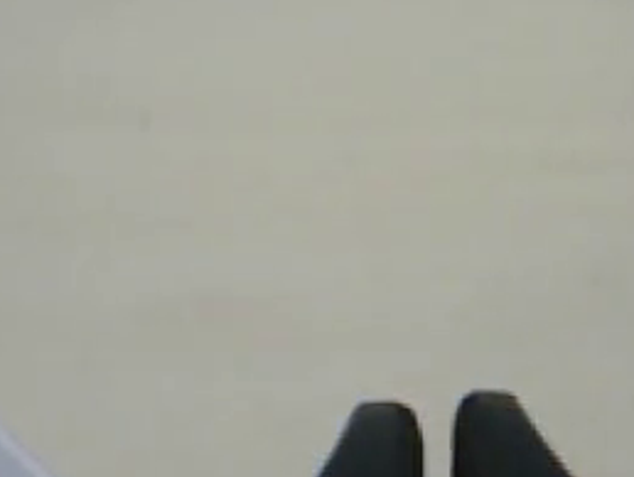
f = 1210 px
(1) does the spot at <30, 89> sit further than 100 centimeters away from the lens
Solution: No
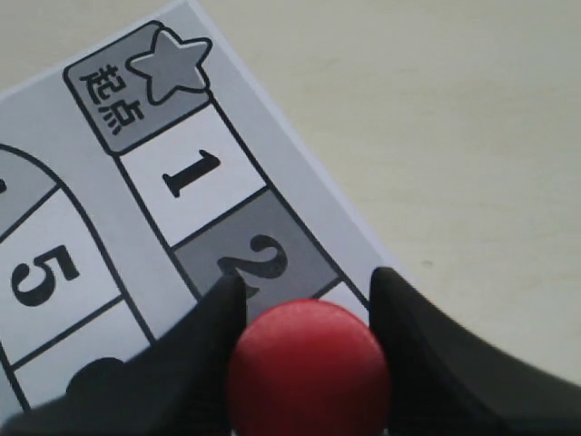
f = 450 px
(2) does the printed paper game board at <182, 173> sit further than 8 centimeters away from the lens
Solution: Yes
